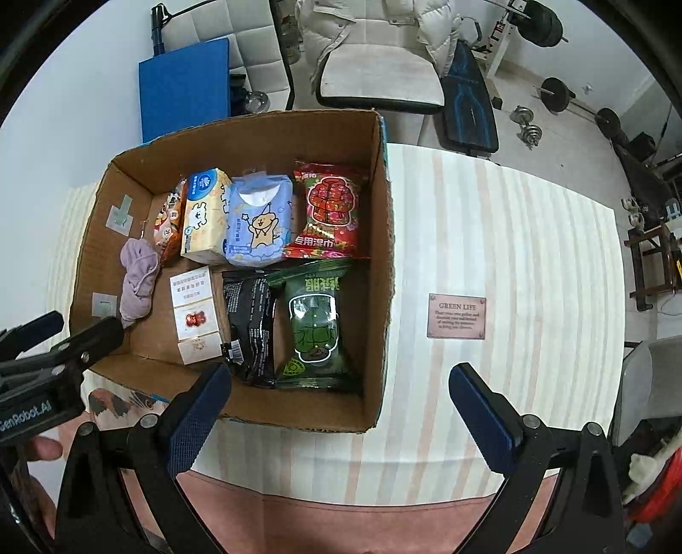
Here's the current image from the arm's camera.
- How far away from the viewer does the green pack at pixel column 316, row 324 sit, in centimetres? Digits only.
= 22.0
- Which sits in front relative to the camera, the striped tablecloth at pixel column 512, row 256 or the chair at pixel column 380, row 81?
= striped tablecloth
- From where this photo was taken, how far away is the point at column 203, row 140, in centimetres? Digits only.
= 21.5
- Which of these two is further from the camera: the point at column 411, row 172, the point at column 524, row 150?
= point at column 524, row 150
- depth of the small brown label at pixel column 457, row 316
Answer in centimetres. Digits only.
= 27.3
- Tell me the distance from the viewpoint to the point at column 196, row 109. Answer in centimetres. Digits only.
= 52.9
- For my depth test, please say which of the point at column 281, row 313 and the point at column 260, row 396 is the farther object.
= point at column 281, row 313
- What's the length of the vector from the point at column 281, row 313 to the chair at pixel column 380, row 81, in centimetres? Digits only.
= 84.9
